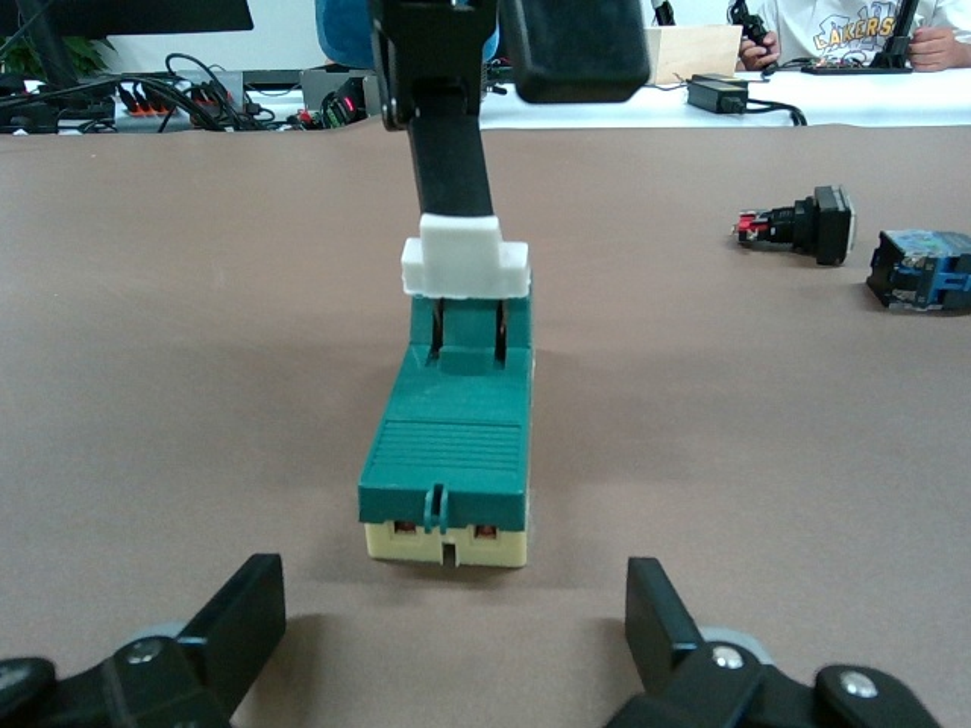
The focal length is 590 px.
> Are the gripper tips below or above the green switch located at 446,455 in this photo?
below
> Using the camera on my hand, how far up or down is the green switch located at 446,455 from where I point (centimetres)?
up by 4.0 cm
